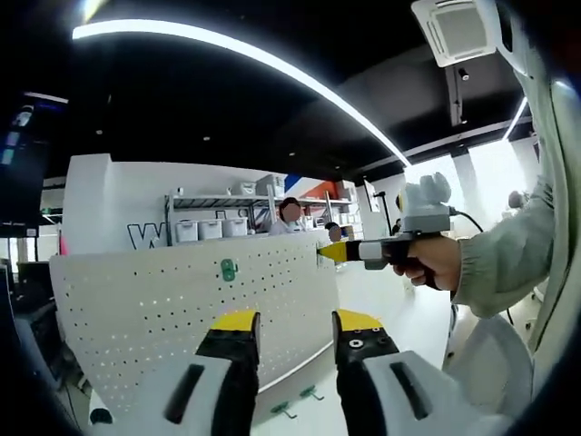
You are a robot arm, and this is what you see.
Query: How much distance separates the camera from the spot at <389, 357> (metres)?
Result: approximately 0.056m
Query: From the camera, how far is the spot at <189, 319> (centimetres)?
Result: approximately 27.1cm
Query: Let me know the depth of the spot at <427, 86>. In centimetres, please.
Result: approximately 195.4cm
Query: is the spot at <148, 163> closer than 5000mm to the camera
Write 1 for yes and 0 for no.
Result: 1
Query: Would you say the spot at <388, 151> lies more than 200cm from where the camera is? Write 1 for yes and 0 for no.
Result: 1
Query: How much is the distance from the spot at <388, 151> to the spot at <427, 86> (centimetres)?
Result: approximately 230.6cm
